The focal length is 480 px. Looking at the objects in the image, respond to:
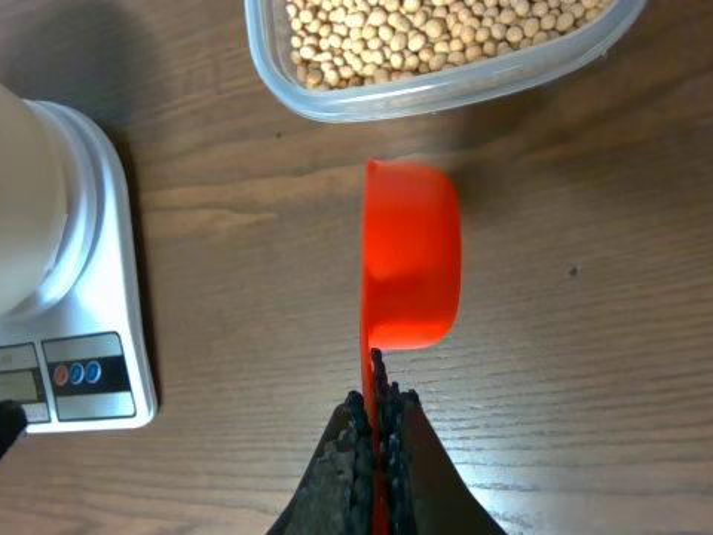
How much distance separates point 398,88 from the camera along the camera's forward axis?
186 mm

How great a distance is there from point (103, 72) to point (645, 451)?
396mm

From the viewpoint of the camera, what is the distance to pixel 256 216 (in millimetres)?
291

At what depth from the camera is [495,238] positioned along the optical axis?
245mm

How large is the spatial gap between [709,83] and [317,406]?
0.830ft

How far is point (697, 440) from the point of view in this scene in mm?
214

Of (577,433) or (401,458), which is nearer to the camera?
(401,458)

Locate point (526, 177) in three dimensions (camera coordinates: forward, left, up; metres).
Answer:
(0.240, -0.085, 0.045)

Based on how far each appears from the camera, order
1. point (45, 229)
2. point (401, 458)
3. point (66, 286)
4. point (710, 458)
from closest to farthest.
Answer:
point (401, 458) < point (710, 458) < point (45, 229) < point (66, 286)

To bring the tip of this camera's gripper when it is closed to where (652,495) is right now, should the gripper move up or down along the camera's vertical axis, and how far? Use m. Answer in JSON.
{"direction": "down", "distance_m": 0.072}

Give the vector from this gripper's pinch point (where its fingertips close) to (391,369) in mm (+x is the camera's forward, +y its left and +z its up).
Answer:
(167, -18, -21)

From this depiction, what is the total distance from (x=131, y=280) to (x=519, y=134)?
243 mm

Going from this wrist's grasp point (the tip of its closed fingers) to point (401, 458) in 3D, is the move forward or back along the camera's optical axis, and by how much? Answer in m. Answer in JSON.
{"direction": "back", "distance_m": 0.024}

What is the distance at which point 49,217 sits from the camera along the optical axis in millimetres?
266

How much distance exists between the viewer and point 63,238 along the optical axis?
28.4 cm

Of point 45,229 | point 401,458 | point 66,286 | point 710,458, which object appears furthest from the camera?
point 66,286

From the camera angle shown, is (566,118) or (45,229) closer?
(566,118)

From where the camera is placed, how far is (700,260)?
215 mm

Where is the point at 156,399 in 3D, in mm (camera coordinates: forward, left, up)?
(313, 129, -85)

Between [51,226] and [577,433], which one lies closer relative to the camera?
[577,433]

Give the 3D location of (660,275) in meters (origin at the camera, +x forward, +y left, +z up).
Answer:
(0.220, -0.141, -0.004)

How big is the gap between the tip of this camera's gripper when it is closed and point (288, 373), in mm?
193

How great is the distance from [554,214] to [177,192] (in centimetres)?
22.6

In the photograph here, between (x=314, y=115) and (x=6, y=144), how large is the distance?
15.7 centimetres

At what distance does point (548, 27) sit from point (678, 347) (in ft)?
0.50

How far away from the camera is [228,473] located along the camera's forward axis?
295 mm

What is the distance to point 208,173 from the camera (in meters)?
0.30
